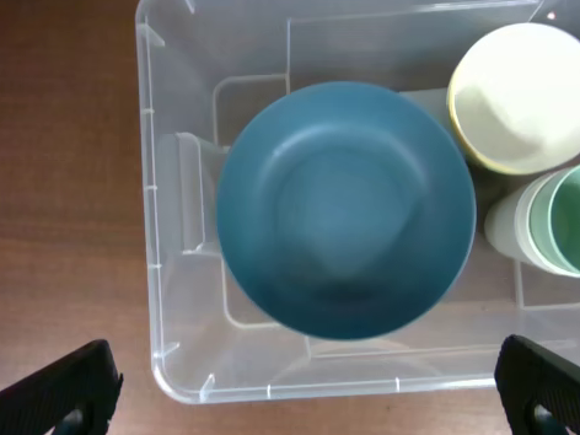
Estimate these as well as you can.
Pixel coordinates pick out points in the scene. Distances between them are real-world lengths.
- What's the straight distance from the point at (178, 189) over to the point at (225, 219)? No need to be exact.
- About 51 mm.
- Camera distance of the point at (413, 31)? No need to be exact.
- It's about 314 mm away.
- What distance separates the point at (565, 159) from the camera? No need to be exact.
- The depth is 314 mm.
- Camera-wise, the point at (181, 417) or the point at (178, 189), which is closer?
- Pretty sure it's the point at (178, 189).
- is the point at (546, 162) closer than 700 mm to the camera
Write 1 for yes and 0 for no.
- 1
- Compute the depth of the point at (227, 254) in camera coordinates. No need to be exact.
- The depth is 320 mm.
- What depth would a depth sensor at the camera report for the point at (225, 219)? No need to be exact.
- The depth is 329 mm.
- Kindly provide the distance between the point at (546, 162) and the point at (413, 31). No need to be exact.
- Approximately 156 mm.
